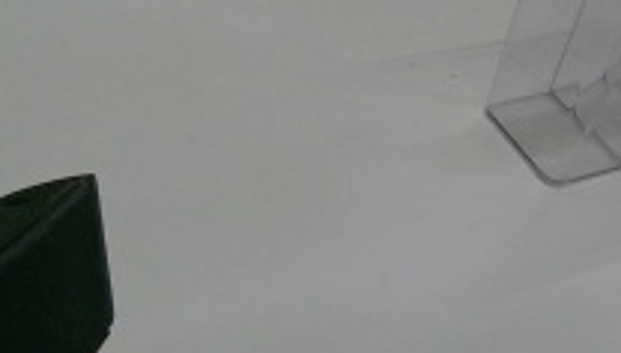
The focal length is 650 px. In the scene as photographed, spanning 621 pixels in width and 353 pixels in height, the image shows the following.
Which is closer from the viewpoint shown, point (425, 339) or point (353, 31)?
point (425, 339)

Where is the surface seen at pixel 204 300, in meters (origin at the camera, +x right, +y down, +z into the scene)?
(-0.036, 0.043, 0.229)

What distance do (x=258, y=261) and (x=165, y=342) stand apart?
44 millimetres

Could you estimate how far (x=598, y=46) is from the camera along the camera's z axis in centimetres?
23.5

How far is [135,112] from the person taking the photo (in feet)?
0.979

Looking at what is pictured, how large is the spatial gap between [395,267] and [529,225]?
63mm

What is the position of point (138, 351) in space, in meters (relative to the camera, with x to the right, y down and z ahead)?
(-0.054, 0.056, 0.214)

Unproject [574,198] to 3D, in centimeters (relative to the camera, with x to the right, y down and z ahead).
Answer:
(11.5, 1.0, 27.2)

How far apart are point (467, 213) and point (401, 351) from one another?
0.238 ft

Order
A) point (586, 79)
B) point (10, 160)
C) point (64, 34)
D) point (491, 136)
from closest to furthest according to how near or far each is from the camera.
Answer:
point (586, 79) < point (10, 160) < point (491, 136) < point (64, 34)

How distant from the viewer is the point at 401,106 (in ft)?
1.022

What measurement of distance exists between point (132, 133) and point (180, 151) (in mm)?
24

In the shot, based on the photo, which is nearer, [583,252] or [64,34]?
[583,252]

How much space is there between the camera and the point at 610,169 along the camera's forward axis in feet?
0.926

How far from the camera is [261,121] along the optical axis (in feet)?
0.980

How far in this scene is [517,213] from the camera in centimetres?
26.5

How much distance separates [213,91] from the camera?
0.312 meters

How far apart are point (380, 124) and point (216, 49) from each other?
0.096 m

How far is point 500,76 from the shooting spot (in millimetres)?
295

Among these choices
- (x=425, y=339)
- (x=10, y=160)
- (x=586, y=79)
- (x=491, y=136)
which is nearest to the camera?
(x=425, y=339)

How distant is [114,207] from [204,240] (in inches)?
1.51

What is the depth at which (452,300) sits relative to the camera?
0.232 meters

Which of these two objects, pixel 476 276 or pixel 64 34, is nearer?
pixel 476 276
